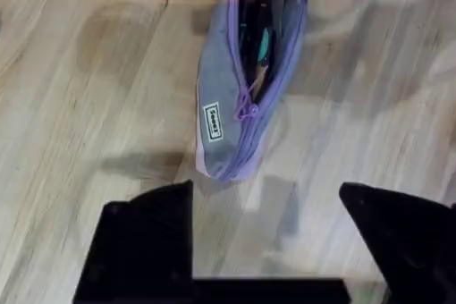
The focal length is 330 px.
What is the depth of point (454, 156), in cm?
40.7
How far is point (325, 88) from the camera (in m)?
0.41
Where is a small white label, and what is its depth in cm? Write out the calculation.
Pixel: (211, 108)
Opposite edges: (210, 104), (216, 141)
Span in the image = sqrt((216 - 210)^2 + (141 - 104)^2) = 37 px
Physical span ≈ 4.0 cm
Distance from the camera = focal length * physical span / span in the image = 330 * 4.0 / 37 = 35.7 cm
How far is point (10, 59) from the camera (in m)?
0.40
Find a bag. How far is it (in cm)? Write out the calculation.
Pixel: (233, 119)
Opposite edges: (199, 72), (281, 95)
Span in the image = sqrt((281 - 199)^2 + (95 - 72)^2) = 85 px
Physical span ≈ 9.0 cm
Distance from the camera = focal length * physical span / span in the image = 330 * 9.0 / 85 = 34.9 cm
